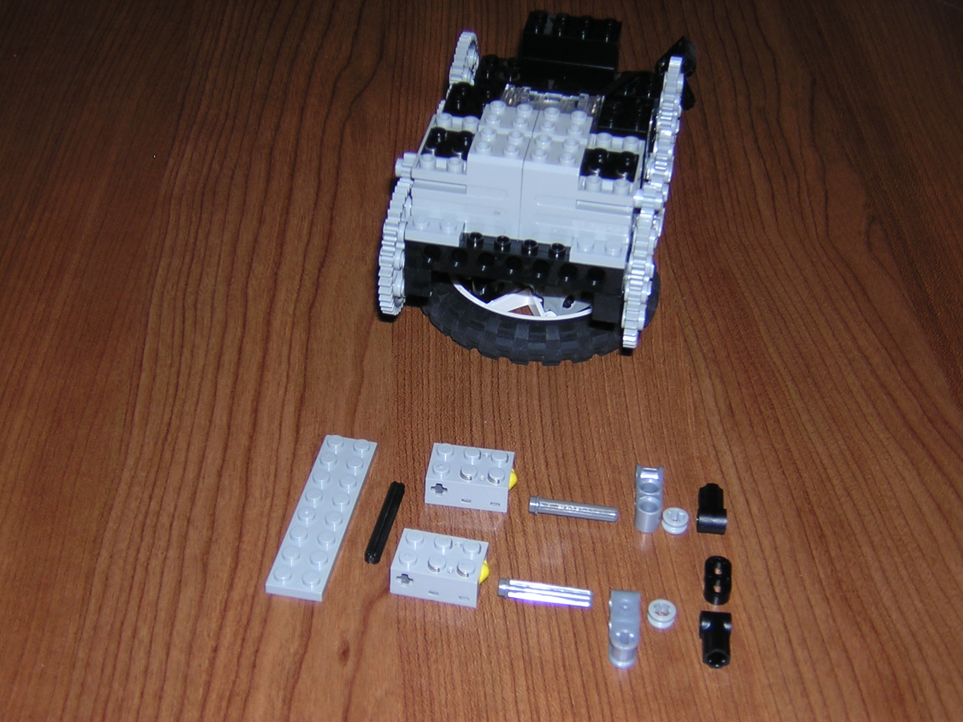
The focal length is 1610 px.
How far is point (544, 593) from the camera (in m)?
0.43
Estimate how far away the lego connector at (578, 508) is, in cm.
46.7
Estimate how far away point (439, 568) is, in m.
0.44
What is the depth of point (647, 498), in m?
0.47
